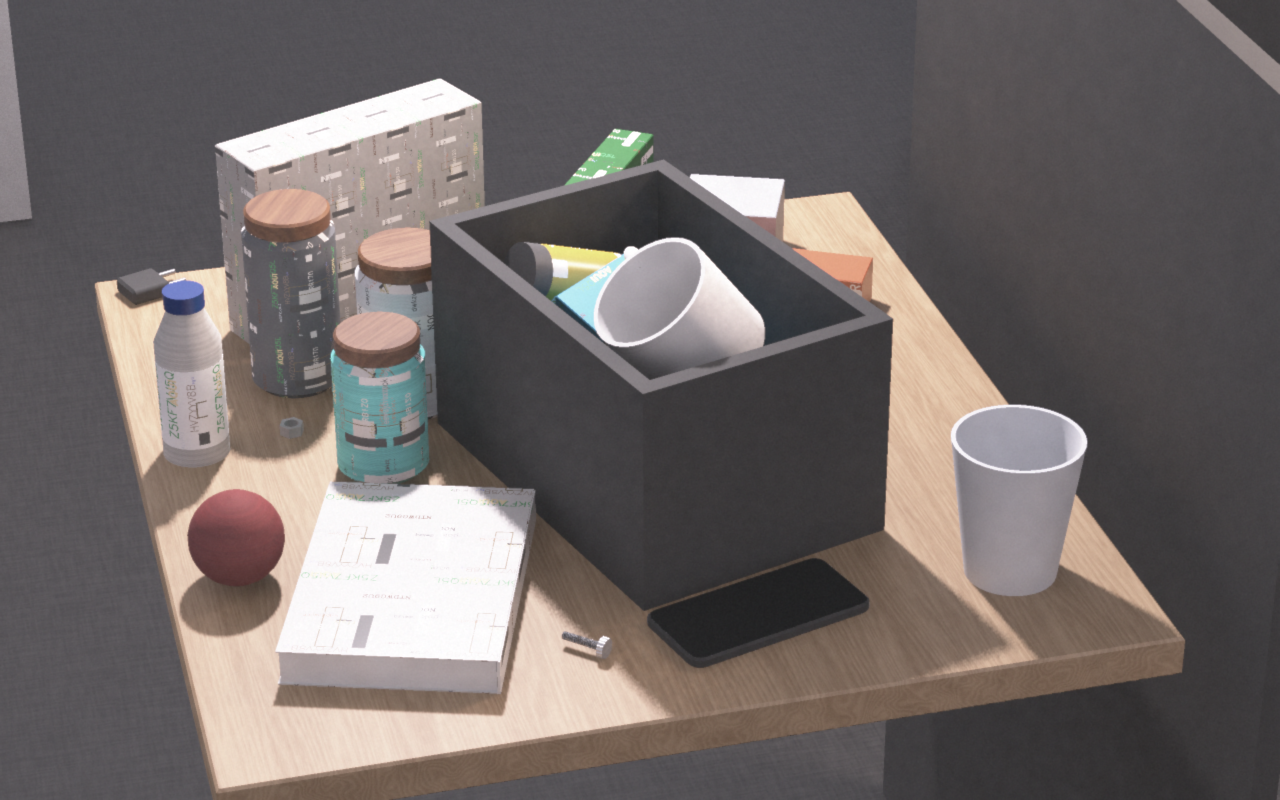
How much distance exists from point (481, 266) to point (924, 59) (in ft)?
1.934

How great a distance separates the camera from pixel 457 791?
118.71 inches

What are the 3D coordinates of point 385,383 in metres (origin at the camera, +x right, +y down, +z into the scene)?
(-0.181, -0.012, 2.186)

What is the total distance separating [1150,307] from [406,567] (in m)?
0.563

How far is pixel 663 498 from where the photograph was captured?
205.5cm

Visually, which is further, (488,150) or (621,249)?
(488,150)

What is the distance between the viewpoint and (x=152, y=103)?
4.457 metres

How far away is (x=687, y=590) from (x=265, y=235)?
437mm

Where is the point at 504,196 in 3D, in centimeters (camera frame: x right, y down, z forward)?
(-18.5, -27.7, 418.2)

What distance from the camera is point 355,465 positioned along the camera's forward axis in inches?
87.56

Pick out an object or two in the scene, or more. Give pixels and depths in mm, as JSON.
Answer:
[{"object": "jar", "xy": [379, 398], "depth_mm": 2191}, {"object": "mug", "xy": [662, 298], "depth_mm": 2140}]

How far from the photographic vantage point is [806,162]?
4273 mm

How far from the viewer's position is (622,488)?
6.786ft

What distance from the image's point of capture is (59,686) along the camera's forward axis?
3174mm

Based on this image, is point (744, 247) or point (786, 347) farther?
point (744, 247)

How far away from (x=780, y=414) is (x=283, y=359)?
0.442 metres

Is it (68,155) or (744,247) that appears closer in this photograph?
(744,247)

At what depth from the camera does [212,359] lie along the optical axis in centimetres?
222.5
